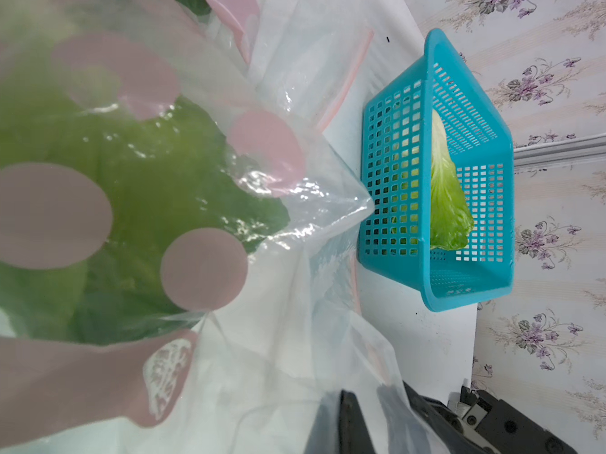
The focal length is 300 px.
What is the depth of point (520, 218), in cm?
78.1
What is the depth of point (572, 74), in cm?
57.3
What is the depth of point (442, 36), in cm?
30.2
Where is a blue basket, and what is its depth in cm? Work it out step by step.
Position in the image: (401, 160)
Edges: (433, 310), (444, 35)
Apparent span = √((444 − 433)² + (310 − 35)²) = 275 px
Actual span ≈ 25.7 cm
Depth = focal length × actual span ÷ apparent span = 300 × 25.7 ÷ 275 = 28.0 cm
